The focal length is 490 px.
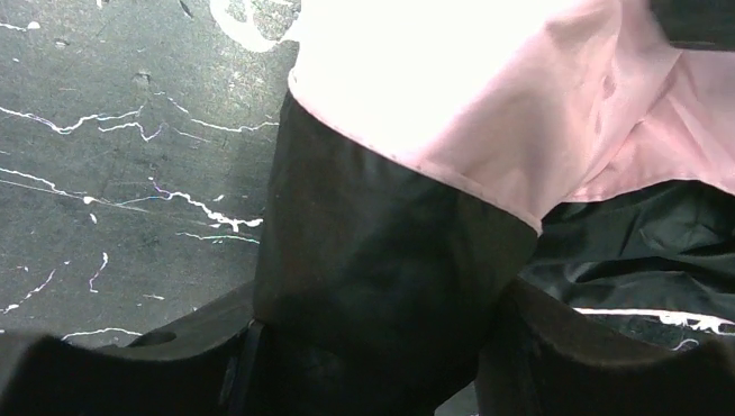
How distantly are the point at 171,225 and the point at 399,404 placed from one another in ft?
0.294

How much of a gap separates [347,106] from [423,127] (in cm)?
1.3

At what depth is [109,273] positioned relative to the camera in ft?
0.490

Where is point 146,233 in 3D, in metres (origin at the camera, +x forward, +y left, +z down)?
(0.147, 0.065, 0.007)

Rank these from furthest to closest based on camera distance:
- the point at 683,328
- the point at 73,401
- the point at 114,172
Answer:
the point at 683,328, the point at 114,172, the point at 73,401

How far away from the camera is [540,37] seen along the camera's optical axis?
0.068 m

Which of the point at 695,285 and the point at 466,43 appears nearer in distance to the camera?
the point at 466,43

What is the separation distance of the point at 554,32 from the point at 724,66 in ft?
0.240

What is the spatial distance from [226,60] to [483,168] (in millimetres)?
90

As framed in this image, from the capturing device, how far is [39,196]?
14.2cm

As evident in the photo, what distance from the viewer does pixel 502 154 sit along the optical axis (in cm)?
7.8

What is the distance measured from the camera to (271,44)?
0.136m

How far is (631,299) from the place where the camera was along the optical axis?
0.147 meters

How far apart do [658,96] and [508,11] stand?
7.0cm

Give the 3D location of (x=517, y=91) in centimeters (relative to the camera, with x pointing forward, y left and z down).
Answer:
(7.2, -2.3, -1.8)

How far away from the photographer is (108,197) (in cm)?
14.4

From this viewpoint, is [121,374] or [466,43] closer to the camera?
[121,374]

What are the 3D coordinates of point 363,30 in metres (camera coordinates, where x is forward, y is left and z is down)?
(0.077, 0.001, -0.028)

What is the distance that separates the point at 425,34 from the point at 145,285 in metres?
0.120

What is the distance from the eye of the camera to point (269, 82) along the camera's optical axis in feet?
0.456

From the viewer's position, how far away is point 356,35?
0.254 ft

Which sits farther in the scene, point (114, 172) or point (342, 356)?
point (114, 172)

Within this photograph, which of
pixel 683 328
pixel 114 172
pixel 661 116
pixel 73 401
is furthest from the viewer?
pixel 683 328
